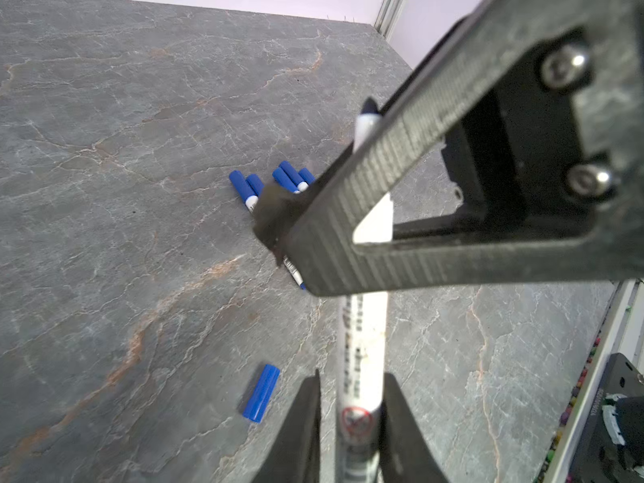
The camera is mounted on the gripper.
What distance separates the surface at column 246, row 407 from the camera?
198 mm
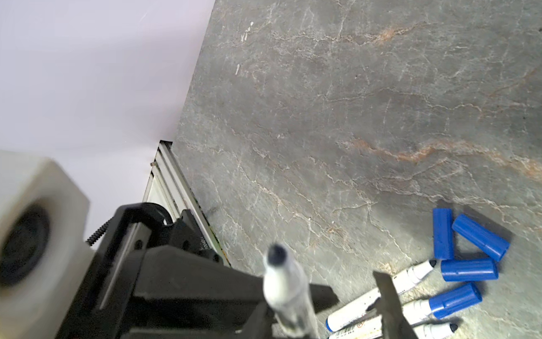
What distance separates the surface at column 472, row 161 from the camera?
180 mm
